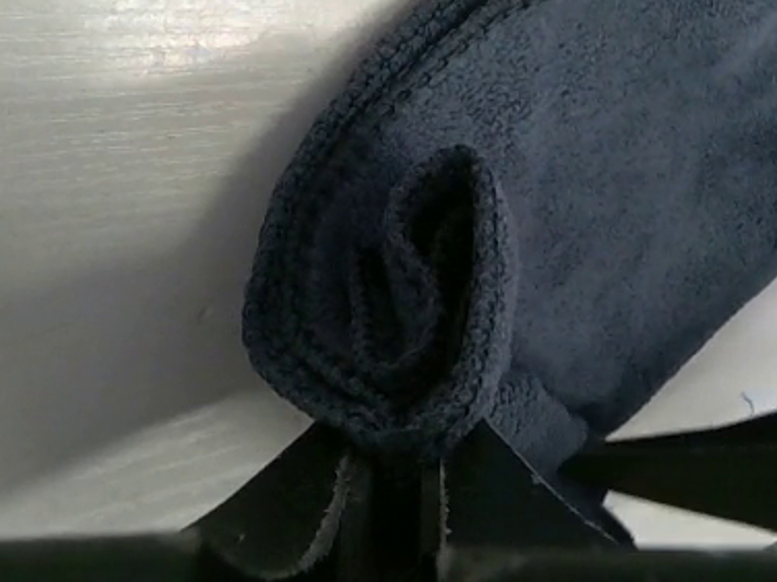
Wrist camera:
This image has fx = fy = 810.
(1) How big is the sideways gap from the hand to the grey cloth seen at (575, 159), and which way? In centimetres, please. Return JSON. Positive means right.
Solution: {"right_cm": 3.1}
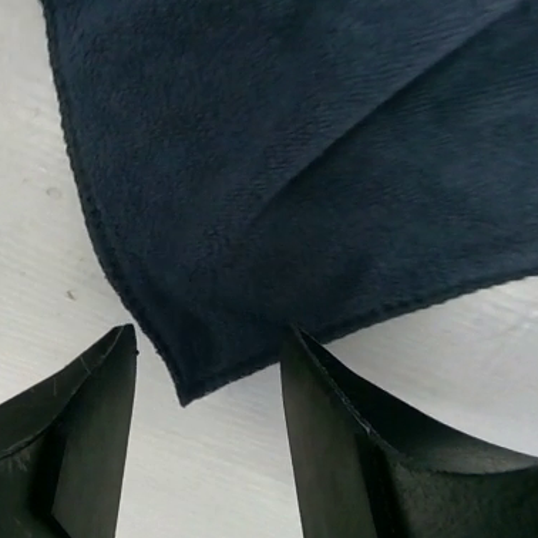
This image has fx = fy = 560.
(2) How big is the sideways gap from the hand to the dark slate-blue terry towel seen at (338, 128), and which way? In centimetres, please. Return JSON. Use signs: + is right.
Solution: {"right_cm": 3.5}
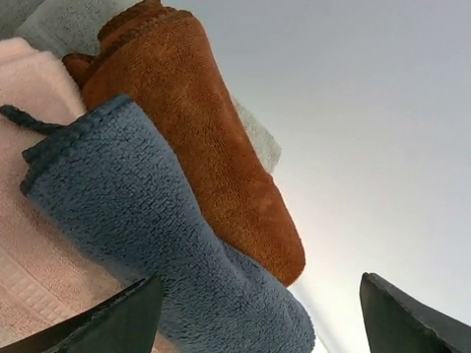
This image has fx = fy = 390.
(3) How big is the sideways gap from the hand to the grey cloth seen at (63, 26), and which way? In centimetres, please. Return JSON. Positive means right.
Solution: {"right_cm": -11.3}
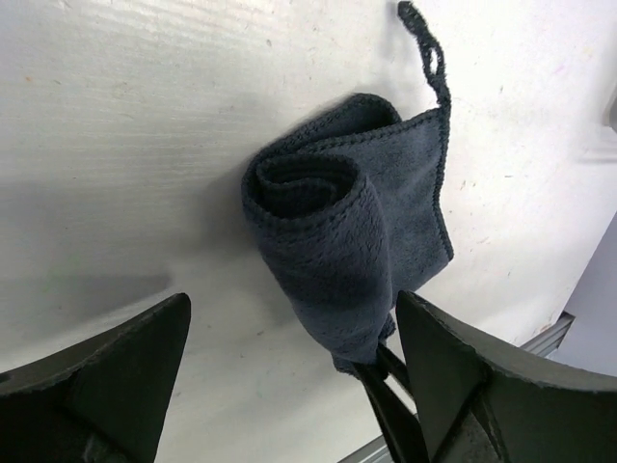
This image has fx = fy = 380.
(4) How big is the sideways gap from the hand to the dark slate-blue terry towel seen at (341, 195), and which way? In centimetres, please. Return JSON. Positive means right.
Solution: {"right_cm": 1.8}
